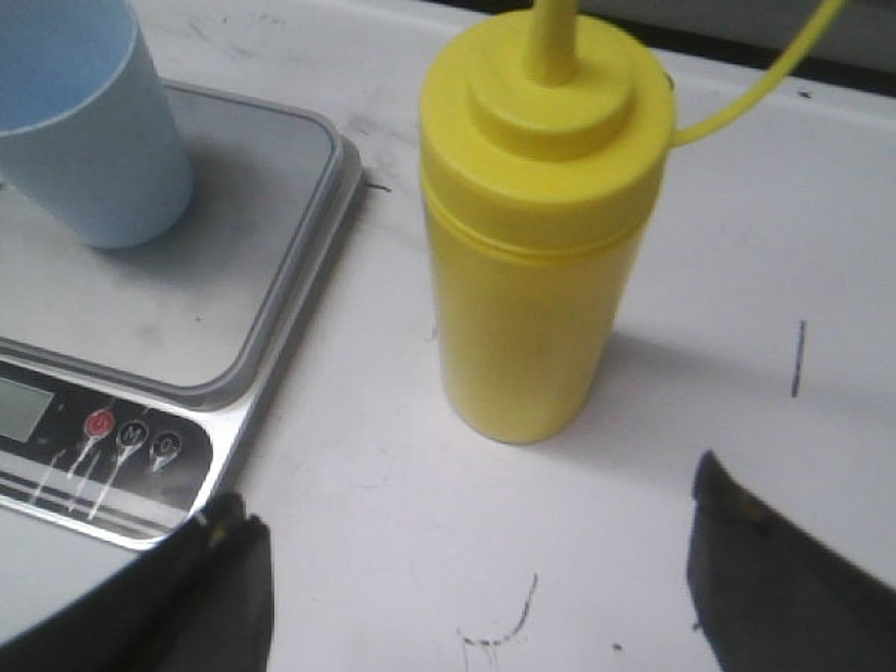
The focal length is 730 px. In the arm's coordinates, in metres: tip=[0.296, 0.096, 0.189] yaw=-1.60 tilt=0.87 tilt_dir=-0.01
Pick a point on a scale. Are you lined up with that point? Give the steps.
Scale: pixel (131, 356)
Spot straight below the gripper: (492, 662)
Gap right in the image ~ -0.136 m
Gap up in the image ~ 0.106 m
Image right, in the arm's axes = (cos(yaw), sin(yaw)) = (cos(-1.60), sin(-1.60)) = (-0.029, -1.000)
Image up, in the arm's axes = (-sin(yaw), cos(yaw)) = (1.000, -0.029)
Move = gap right * image right + gap up * image up = -0.136 * (-0.029, -1.000) + 0.106 * (1.000, -0.029) = (0.110, 0.133) m
Goal = tip + move = (0.296, 0.096) + (0.110, 0.133) = (0.406, 0.229) m
Length of the move = sqrt(0.110**2 + 0.133**2) = 0.173 m
Lined up (within 0.02 m)? 0.173 >= 0.02, so no
